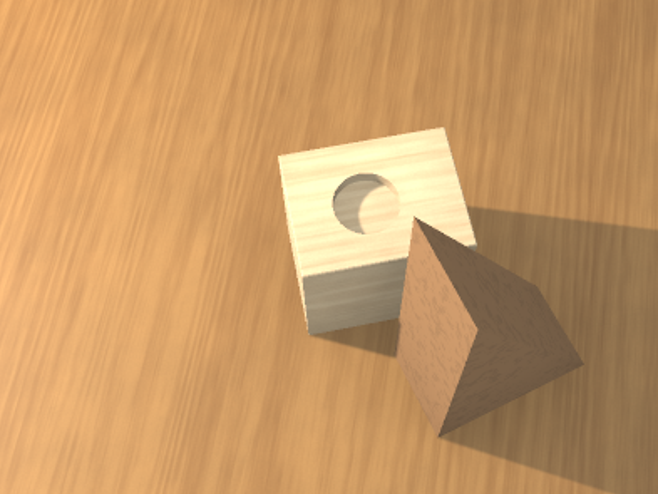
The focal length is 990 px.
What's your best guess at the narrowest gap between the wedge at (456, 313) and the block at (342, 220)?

8 millimetres

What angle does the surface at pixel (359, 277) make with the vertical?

0°

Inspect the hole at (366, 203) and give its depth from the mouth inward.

7 millimetres

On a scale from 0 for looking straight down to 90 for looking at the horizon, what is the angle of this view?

23°

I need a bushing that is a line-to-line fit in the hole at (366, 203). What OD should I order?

28 millimetres

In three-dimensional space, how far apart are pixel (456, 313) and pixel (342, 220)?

104 millimetres

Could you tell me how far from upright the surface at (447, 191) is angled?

90°

